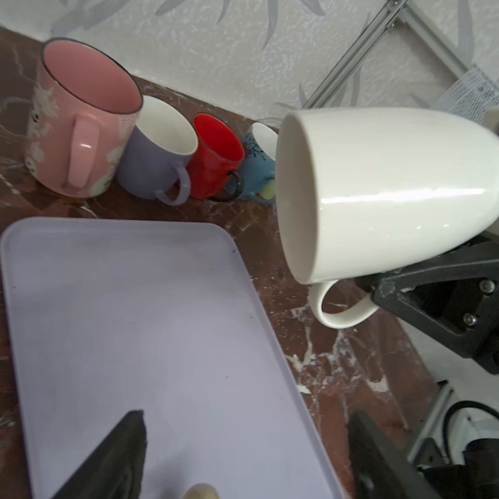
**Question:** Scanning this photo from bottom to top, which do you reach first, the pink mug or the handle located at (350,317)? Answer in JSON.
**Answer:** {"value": "the handle"}

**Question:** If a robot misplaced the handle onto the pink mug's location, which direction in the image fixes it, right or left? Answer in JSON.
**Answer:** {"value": "right"}

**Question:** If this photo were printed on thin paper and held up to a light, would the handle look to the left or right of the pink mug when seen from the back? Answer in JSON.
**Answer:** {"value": "left"}

